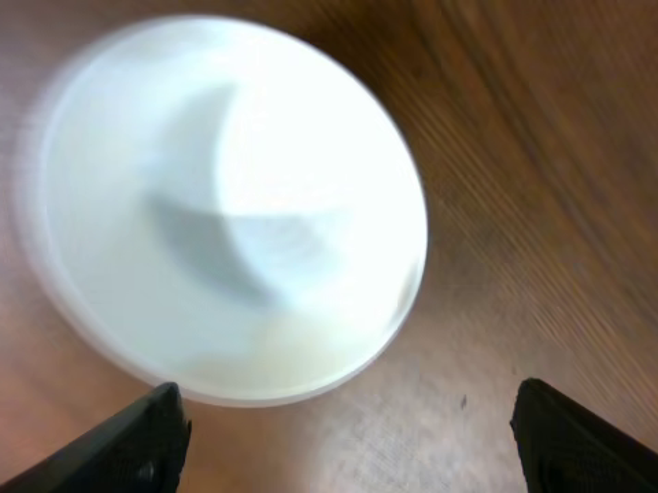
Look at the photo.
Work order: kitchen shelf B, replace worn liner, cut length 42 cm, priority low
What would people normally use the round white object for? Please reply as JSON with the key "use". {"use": "holding or serving food"}
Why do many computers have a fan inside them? A fan moves air through the computer to carry heat away from its parts.
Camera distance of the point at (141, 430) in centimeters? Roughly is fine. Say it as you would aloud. Eight centimetres.
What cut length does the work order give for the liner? The work order gives a cut length of 42 cm.
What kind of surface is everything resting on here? A brown wooden tabletop
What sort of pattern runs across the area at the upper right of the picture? Dark, streaky wood grain lines
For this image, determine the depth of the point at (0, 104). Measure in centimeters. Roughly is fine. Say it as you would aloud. Eighteen centimetres.
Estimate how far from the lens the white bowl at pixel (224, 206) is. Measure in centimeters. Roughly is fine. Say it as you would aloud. Eighteen centimetres.
